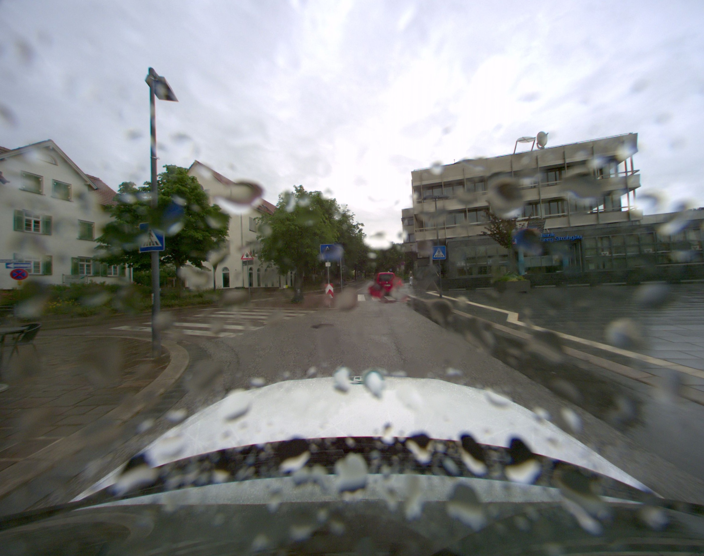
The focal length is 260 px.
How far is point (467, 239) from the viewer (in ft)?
101

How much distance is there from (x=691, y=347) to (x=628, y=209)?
1233 inches

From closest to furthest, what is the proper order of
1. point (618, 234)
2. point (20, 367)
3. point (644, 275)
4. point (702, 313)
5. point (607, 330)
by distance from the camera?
point (20, 367) < point (607, 330) < point (702, 313) < point (644, 275) < point (618, 234)

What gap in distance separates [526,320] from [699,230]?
27.7 meters

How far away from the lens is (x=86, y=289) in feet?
57.7

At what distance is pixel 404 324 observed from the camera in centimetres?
832

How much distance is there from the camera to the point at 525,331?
6.77 meters

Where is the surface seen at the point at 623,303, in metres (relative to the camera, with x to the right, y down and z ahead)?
(10.14, 1.01, 10.04)

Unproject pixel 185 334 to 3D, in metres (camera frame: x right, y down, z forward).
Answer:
(-5.29, 1.75, 8.10)

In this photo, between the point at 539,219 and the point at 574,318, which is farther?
the point at 539,219

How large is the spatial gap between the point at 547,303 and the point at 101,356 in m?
14.7

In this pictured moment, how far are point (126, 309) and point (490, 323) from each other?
19166 millimetres

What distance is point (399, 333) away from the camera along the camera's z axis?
282 inches

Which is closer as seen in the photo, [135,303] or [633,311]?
[633,311]

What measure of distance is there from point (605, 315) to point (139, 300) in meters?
23.5

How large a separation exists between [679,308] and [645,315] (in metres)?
1.88

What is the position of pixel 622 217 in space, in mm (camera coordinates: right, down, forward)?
(26778, -5856, 26594)

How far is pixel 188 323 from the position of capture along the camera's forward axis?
10.0m

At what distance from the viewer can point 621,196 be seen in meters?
27.6

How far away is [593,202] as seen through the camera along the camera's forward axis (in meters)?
28.2

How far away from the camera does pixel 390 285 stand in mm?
19929

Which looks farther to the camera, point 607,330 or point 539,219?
point 539,219

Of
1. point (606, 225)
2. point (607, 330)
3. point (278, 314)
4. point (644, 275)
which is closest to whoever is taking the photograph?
point (607, 330)
